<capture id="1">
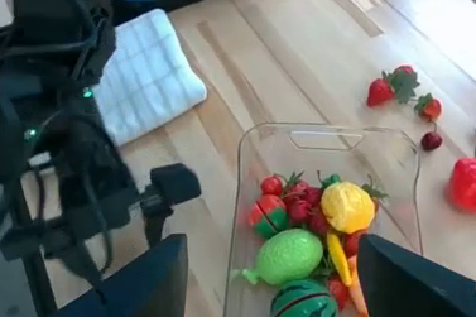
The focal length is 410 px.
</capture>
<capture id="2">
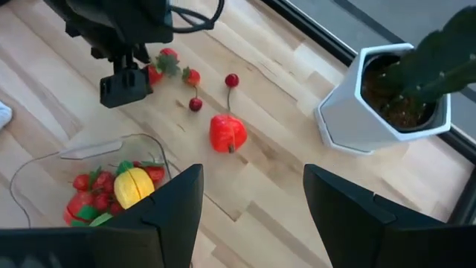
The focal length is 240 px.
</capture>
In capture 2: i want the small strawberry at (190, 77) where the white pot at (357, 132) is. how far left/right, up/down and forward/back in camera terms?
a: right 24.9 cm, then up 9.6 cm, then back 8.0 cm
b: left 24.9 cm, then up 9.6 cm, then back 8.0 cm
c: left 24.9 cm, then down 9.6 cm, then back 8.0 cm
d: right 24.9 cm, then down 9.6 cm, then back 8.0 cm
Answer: d
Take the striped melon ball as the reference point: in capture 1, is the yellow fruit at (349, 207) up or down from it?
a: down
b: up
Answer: b
